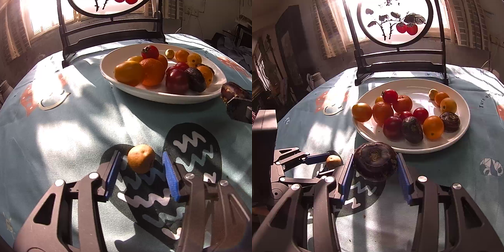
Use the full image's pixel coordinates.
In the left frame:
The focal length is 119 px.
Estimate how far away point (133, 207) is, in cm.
9.3
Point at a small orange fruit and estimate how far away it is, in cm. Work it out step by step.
Location: (141, 161)
Endpoints: (132, 170), (149, 145)
Span in the image = √((149 − 132)² + (170 − 145)²) = 30 px
True span ≈ 2.8 cm
Distance = focal length × true span / span in the image = 119 × 2.8 / 30 = 11.1 cm
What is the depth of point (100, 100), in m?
0.18
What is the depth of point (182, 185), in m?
0.07
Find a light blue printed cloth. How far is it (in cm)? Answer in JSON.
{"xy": [64, 136], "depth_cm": 13.7}
